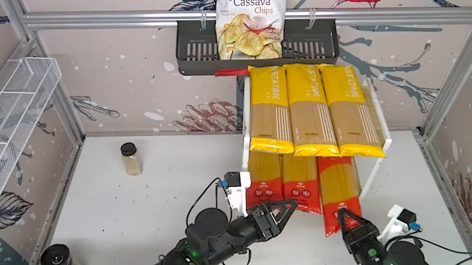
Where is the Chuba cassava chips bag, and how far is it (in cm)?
(245, 33), 89.0 cm
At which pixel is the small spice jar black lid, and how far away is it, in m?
(133, 164), 1.089 m
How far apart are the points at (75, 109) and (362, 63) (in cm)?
92.1
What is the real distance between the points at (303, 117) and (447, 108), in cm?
66.6
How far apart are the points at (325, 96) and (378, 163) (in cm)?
19.0
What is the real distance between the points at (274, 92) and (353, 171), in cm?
30.0
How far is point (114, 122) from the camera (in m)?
1.238
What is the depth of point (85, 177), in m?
1.130
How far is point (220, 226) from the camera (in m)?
0.607
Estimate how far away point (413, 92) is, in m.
1.169
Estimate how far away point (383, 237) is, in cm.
98.2
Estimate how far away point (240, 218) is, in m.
0.705
